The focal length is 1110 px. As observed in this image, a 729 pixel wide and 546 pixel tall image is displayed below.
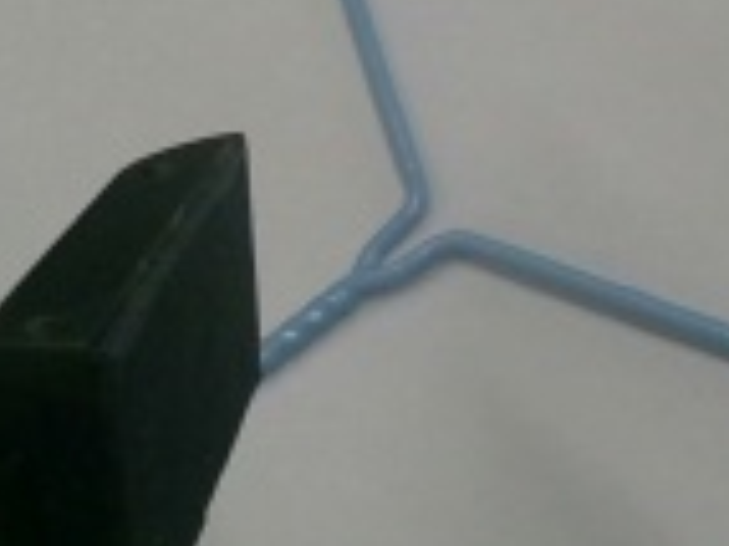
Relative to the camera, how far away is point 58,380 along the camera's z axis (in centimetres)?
7.2

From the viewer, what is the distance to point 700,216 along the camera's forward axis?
20.3 cm

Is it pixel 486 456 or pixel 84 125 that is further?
pixel 84 125

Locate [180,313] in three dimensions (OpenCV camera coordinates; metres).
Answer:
(-0.013, 0.003, 0.083)

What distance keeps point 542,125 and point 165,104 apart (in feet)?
0.27

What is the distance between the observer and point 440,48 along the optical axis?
0.774ft

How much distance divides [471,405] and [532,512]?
2.2cm

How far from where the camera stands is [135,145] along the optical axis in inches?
9.59

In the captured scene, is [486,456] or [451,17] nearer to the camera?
[486,456]

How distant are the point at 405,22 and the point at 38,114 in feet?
0.28

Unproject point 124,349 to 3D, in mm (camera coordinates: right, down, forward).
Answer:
(-15, 5, 72)

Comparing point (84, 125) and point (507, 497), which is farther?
point (84, 125)

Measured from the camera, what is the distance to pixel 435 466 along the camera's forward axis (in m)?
0.20

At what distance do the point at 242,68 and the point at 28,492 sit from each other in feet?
0.60

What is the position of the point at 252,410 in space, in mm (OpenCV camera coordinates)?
(-20, 25, 209)

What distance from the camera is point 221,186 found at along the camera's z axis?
0.308ft

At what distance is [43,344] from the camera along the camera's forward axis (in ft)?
0.23

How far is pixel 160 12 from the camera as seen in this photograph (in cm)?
26.0

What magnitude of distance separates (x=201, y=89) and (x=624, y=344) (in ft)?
0.36

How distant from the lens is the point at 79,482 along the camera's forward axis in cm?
7.4
